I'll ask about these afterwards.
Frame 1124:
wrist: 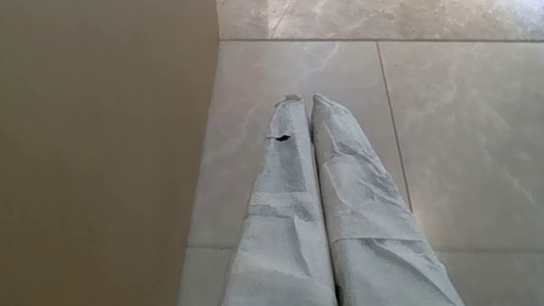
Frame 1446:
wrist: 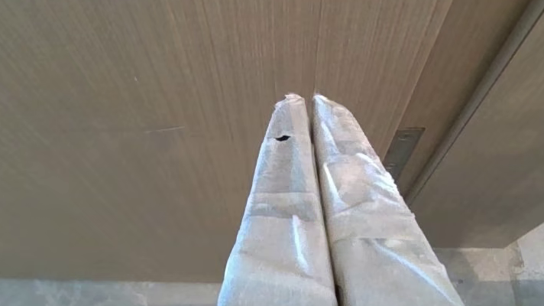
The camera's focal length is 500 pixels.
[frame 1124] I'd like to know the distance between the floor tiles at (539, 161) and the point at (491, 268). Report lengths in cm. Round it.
29
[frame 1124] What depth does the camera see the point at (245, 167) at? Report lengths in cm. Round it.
99
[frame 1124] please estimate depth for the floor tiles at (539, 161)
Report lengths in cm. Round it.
100
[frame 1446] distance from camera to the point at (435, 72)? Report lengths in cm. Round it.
35
